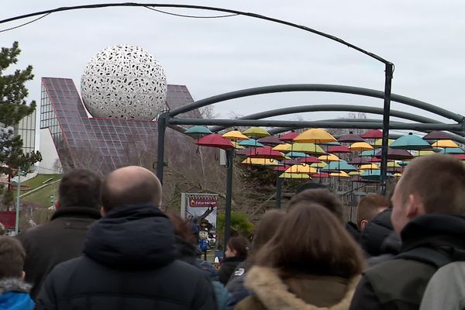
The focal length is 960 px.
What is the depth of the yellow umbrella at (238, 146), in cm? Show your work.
Edge pixels: (231, 141), (243, 149)
Real size ~ 38.9 cm
Size in the image = sqrt((243 - 231)**2 + (149 - 141)**2) = 14 px
Distance = focal length * real size / size in the image = 960 * 38.9 / 14 = 2667.4 cm
